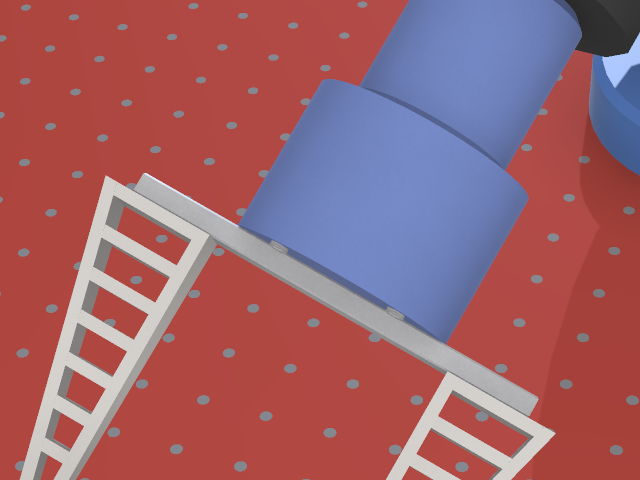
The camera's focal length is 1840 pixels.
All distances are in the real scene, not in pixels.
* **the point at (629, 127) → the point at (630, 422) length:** 6 in.
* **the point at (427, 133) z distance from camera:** 18 in.
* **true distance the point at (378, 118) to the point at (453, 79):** 1 in.
